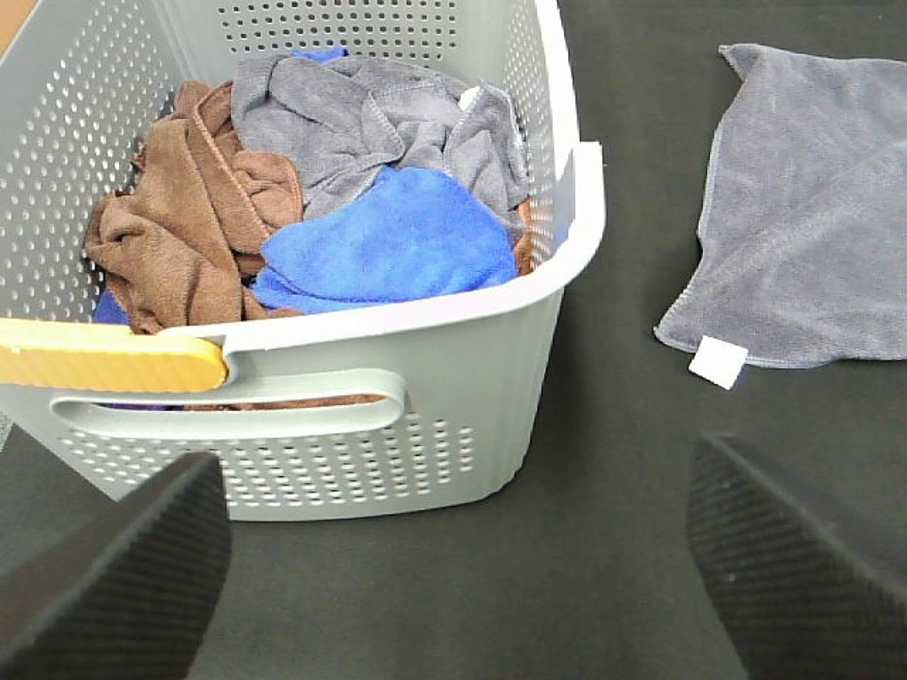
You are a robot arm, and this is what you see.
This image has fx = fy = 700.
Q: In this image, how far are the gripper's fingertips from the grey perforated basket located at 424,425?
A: It measures 15.5 centimeters.
